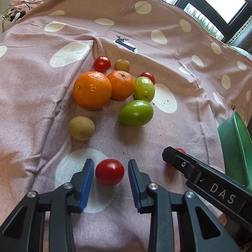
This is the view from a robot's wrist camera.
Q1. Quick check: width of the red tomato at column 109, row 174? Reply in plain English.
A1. Somewhere near 27 mm.

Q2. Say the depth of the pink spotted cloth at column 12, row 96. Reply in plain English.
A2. That's 118 mm.

